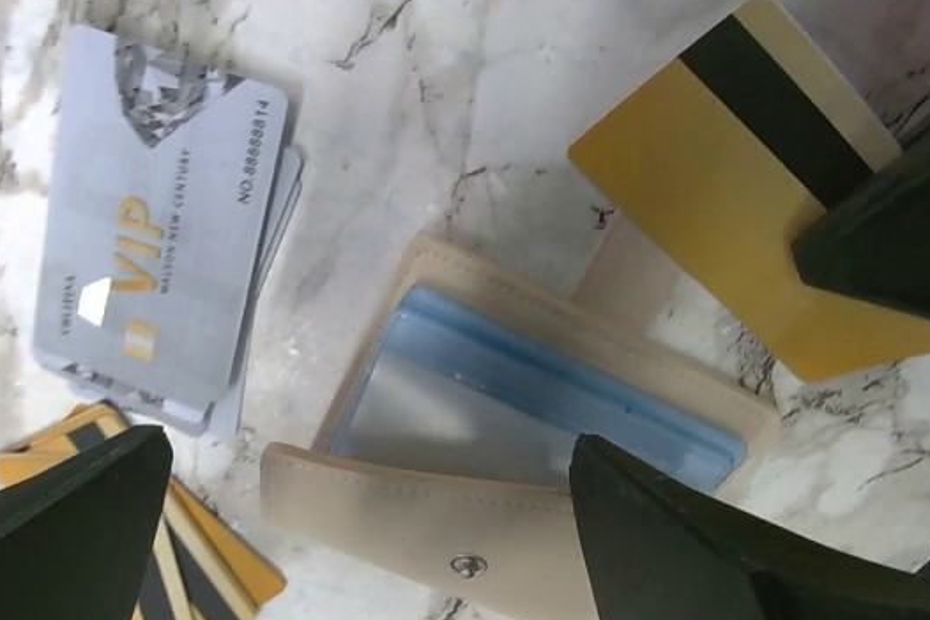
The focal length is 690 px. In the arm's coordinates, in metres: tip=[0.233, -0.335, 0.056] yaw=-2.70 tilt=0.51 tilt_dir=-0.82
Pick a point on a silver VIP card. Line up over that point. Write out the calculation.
Silver VIP card: at (168, 143)
Going straight down, the gripper lands at: (385, 396)
Gap right in the picture ≈ -0.054 m
Gap up in the picture ≈ 0.060 m
Picture right, in the arm's axes = (cos(yaw), sin(yaw)) = (cos(-2.70), sin(-2.70)) = (-0.904, -0.427)
Picture up, in the arm's axes = (-sin(yaw), cos(yaw)) = (0.427, -0.904)
Move = gap right × picture right + gap up × picture up = -0.054 × (-0.904, -0.427) + 0.060 × (0.427, -0.904) = (0.074, -0.031) m
Goal = tip + move = (0.233, -0.335) + (0.074, -0.031) = (0.307, -0.366) m
Length of the move = √(0.074² + (-0.031)²) = 0.080 m
Already lined up (within 0.02 m)? 0.080 ≥ 0.02, so no
